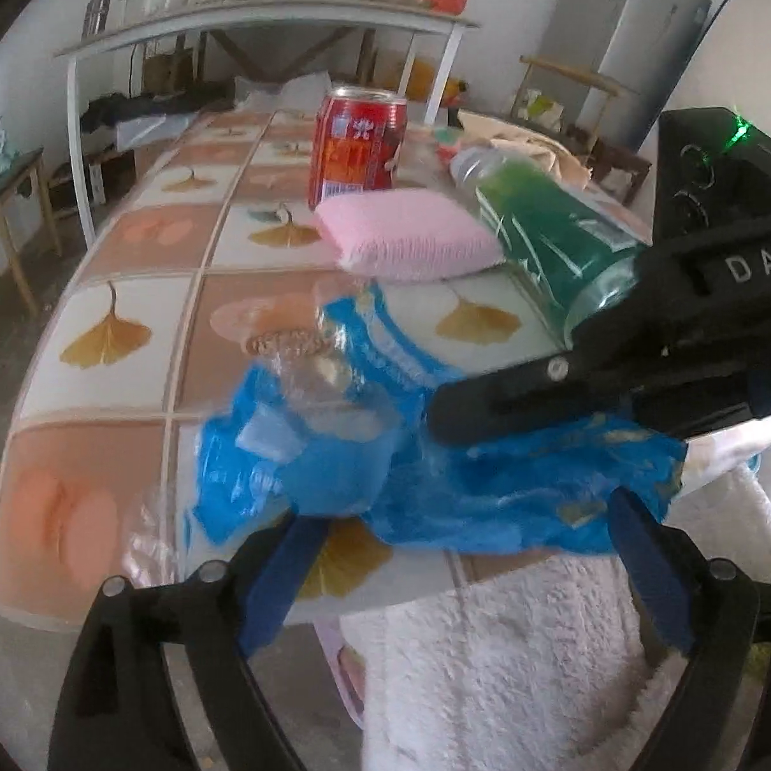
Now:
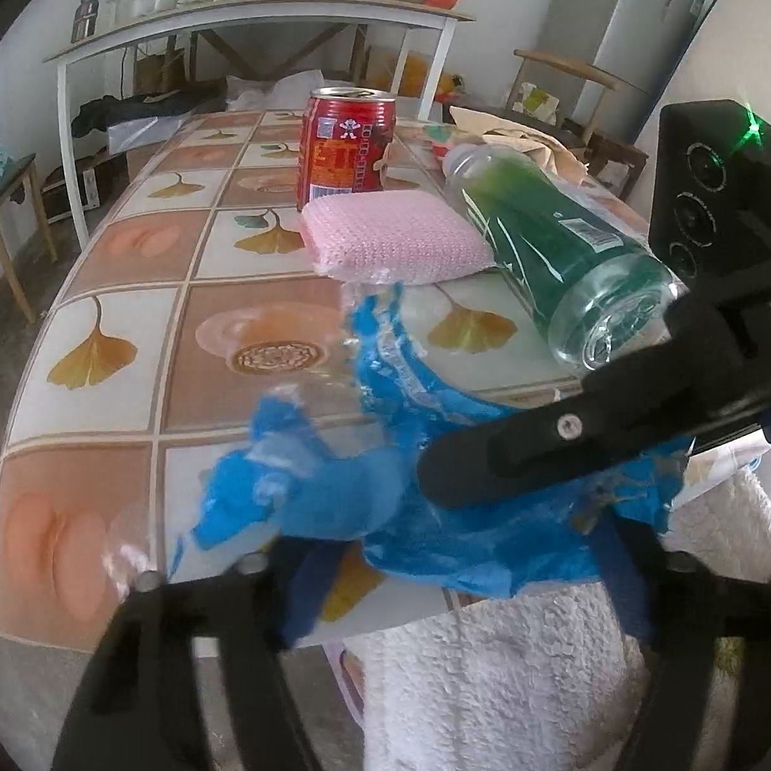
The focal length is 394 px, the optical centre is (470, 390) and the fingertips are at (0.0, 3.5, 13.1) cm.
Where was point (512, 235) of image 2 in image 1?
[528, 233]
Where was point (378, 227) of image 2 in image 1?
[392, 223]
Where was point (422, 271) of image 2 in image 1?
[436, 266]
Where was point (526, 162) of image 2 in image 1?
[534, 165]
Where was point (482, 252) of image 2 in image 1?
[492, 249]
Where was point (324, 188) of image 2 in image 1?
[337, 185]
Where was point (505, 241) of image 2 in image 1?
[519, 238]
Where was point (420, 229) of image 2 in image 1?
[432, 226]
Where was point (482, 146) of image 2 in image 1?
[491, 149]
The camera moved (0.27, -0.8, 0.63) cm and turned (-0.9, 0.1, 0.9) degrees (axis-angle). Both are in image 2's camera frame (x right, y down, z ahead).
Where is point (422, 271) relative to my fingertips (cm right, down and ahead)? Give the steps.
Match in image 1: (436, 266)
Lens distortion: too large to triangulate
Depth by eye ≈ 20.4 cm
Right of the camera ≈ -2.6 cm
Down from the camera ≈ -6.4 cm
Offset = (right, down, depth) - fingertips = (-2.6, -6.4, 20.4) - (0.0, 3.5, 13.1) = (-2.6, -9.9, 7.3) cm
Between the fingers? no
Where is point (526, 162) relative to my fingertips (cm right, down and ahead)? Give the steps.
Match in image 1: (534, 165)
Lens distortion: too large to triangulate
Depth by eye ≈ 23.1 cm
Right of the camera ≈ 3.8 cm
Down from the camera ≈ -15.4 cm
Offset = (right, down, depth) - fingertips = (3.8, -15.4, 23.1) - (0.0, 3.5, 13.1) = (3.8, -18.9, 10.0) cm
Between the fingers? no
